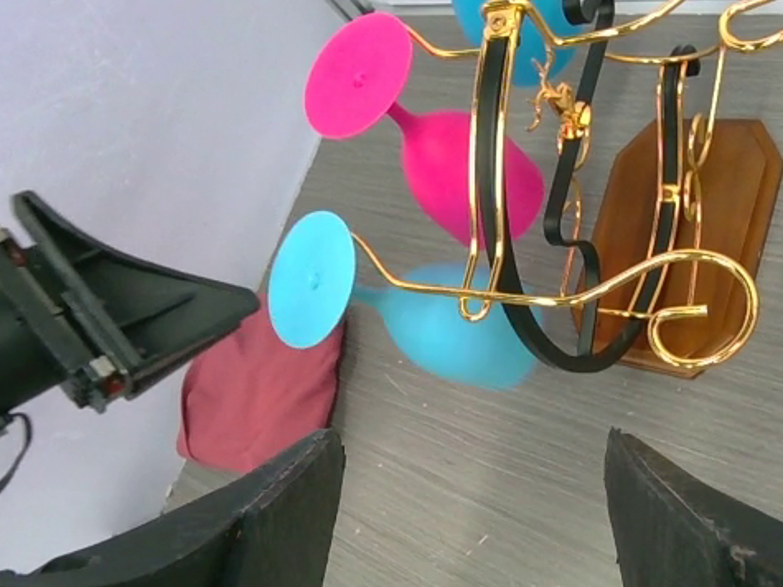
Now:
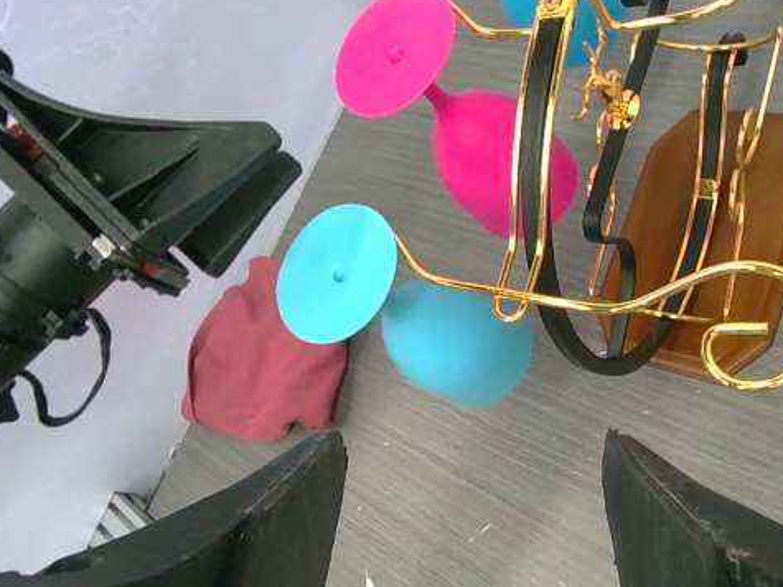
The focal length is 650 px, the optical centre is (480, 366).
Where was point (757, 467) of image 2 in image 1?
[740, 458]
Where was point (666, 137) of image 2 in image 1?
[628, 149]
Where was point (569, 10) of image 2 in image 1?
[513, 30]
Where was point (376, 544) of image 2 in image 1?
[376, 565]
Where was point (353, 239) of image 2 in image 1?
[331, 260]
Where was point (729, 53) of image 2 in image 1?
[680, 64]
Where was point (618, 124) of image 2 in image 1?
[572, 133]
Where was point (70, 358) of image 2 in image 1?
[62, 409]
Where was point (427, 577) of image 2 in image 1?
out of view
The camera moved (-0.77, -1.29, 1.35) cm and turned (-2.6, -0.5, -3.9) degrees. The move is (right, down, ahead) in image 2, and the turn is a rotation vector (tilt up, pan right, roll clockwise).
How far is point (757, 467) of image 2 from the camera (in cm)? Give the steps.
Same point in image 1: (740, 458)
Lens distortion: small
Corrected for the turn = (740, 458) rotated by (2.6, 0.5, 3.9) degrees = (739, 446)
Parallax in y = 446 - 467 = -21 px
Pixels from centre = 446 - 366 = 80 px
Depth = (focal length * move down - pixels from centre * move ahead) / parallax = (650 * (-1.29) - 80 * 1.35) / (-21) = (-838.5 - 108) / (-21) = -946.5 / (-21) = 45.1 cm
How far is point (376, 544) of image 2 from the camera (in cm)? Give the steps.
Same point in image 1: (376, 565)
Lens distortion: small
Corrected for the turn = (376, 565) rotated by (2.6, 0.5, 3.9) degrees = (371, 526)
Parallax in y = 526 - 544 = -18 px
Pixels from centre = 526 - 366 = 160 px
Depth = (focal length * move down - pixels from centre * move ahead) / parallax = (650 * (-1.29) - 160 * 1.35) / (-18) = (-838.5 - 216) / (-18) = -1054.5 / (-18) = 58.6 cm
